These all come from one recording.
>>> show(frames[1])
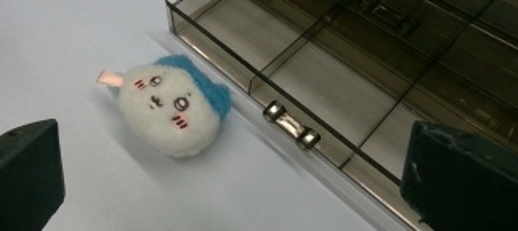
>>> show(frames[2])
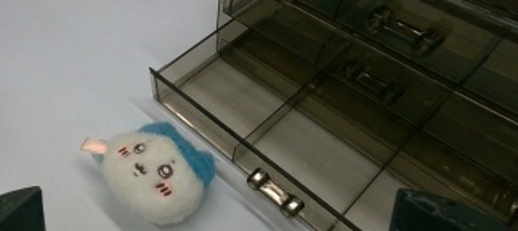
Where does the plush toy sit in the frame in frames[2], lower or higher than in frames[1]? lower
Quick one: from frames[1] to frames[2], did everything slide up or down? down
